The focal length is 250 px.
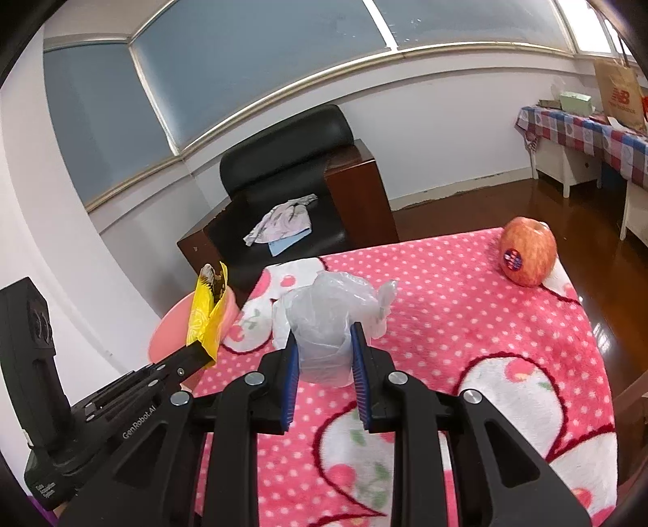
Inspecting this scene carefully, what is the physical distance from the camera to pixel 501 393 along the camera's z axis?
162 mm

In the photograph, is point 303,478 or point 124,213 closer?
point 303,478

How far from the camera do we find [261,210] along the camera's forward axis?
52.73 inches

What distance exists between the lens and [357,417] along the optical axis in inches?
8.27

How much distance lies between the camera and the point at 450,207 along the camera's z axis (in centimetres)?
139.1

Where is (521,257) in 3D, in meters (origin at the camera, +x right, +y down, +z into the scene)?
(0.218, -0.011, 0.213)

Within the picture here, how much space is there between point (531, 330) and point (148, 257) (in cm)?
155.1

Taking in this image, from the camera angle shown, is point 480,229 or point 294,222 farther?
point 480,229

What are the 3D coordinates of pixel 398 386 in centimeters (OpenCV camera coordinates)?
(2.4, 3.9, 7.2)

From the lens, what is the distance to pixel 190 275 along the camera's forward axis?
4.725 feet

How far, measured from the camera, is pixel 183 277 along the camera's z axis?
1384mm

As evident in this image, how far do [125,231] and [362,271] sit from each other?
1.301 m

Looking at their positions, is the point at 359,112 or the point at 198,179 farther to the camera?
the point at 198,179

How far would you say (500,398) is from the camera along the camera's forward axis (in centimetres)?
16.0

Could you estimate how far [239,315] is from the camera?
16.19 inches

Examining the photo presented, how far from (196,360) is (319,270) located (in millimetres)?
299

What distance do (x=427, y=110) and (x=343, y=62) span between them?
1.867 feet

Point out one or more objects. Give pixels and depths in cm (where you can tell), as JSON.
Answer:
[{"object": "red apple", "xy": [526, 255], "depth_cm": 20.8}, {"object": "crumpled clear plastic bag", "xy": [328, 320]}, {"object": "blanket", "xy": [465, 324], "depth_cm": 24.2}]
